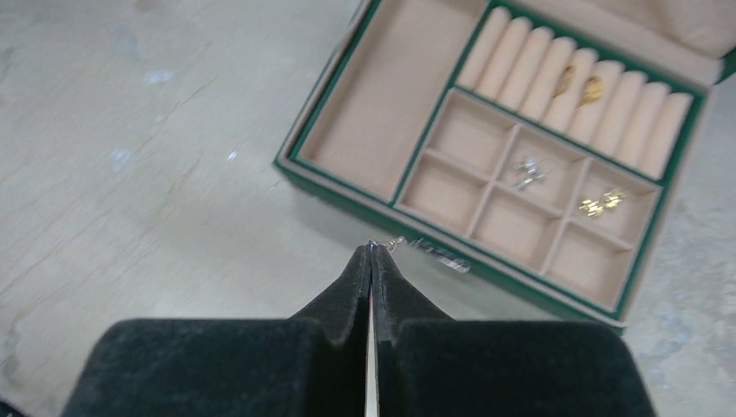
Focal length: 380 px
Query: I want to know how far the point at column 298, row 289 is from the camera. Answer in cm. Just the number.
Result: 27.1
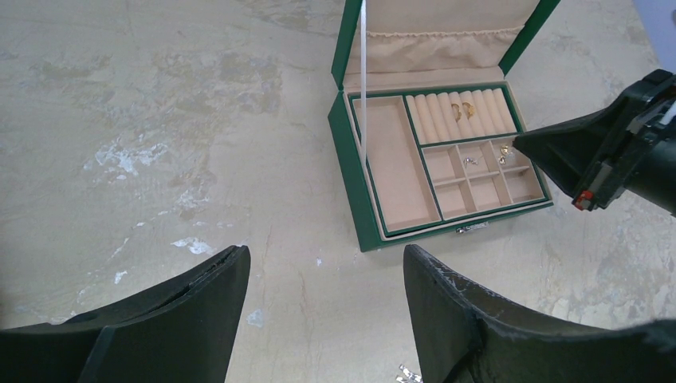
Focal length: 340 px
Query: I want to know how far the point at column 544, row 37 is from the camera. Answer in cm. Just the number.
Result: 56.9
